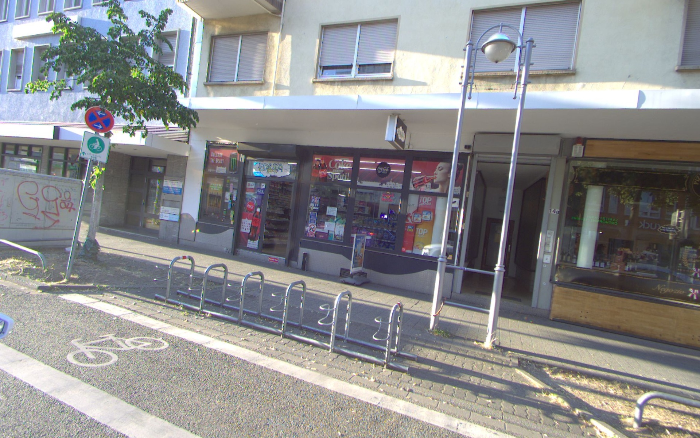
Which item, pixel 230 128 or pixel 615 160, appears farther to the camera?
pixel 230 128

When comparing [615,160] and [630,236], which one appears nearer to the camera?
[615,160]

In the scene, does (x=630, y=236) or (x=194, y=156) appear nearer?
(x=194, y=156)

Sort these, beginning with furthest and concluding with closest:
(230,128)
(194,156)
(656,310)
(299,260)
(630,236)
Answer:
(630,236), (194,156), (230,128), (299,260), (656,310)

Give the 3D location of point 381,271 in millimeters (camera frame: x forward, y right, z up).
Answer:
(8918, 753, -1022)

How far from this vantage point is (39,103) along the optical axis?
1472 centimetres

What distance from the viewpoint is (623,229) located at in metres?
15.2

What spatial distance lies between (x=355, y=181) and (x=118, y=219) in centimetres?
1012

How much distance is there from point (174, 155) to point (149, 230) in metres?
3.40

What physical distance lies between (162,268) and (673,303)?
33.0 ft

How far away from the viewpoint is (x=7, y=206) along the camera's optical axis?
7649 mm

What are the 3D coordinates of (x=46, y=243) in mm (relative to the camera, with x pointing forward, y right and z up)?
(8395, -7121, -331)

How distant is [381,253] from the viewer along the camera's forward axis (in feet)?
29.2

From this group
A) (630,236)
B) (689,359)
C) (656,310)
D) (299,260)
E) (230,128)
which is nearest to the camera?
(689,359)

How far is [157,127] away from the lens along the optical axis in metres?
12.1

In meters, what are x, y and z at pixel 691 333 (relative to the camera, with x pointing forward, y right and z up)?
(6.53, 6.17, -1.82)

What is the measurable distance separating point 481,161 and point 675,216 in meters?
11.8

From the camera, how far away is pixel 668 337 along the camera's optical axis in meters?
6.66

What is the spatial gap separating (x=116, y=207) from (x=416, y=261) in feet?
38.5

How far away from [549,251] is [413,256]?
9.52 feet

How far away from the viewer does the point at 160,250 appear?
10124 millimetres

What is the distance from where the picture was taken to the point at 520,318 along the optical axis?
7.30 metres

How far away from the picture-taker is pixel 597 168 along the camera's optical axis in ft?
23.4
